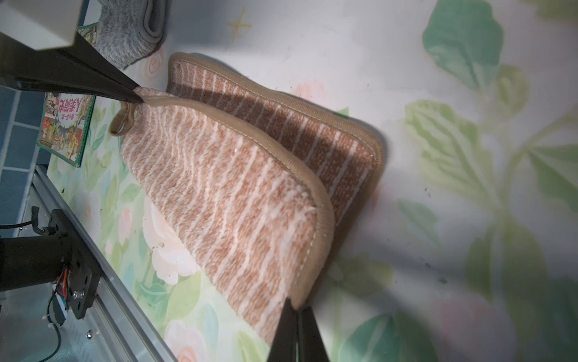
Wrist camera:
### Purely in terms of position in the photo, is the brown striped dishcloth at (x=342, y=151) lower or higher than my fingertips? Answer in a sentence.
The brown striped dishcloth at (x=342, y=151) is higher in the photo.

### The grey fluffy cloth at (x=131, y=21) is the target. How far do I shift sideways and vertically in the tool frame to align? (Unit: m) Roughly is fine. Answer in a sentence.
To center the grey fluffy cloth at (x=131, y=21) on the tool axis, the gripper moves 0.20 m left and 0.14 m up.

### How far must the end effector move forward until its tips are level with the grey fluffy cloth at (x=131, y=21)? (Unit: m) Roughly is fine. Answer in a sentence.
In the gripper's forward direction, the gap from the tips to the grey fluffy cloth at (x=131, y=21) measures 0.24 m.

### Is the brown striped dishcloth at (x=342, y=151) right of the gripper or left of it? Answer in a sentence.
Relative to the gripper, the brown striped dishcloth at (x=342, y=151) is on the right.

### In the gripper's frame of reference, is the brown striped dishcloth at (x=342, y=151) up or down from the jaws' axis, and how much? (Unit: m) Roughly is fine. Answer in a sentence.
The gripper's vertical error to the brown striped dishcloth at (x=342, y=151), expressed in its own frame, is 0.05 m up.

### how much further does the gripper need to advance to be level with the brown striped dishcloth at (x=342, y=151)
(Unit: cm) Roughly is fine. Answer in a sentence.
The forward offset of the brown striped dishcloth at (x=342, y=151) from the gripper's fingertips along the gripper's pointing direction is 6 cm.

